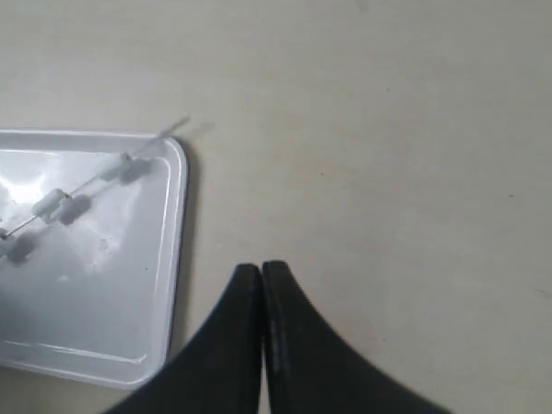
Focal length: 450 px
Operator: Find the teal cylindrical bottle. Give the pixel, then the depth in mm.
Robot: Not in this picture.
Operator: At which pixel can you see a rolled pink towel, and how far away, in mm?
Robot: Rolled pink towel not visible.
